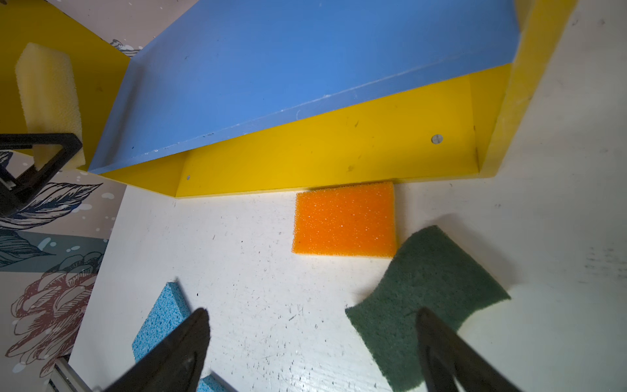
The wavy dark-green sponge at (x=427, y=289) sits 0.125 meters from the gripper's fingertips.
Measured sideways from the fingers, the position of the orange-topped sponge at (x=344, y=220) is 0.033 meters to the right.
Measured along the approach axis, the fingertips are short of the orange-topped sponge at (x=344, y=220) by 0.134 meters.
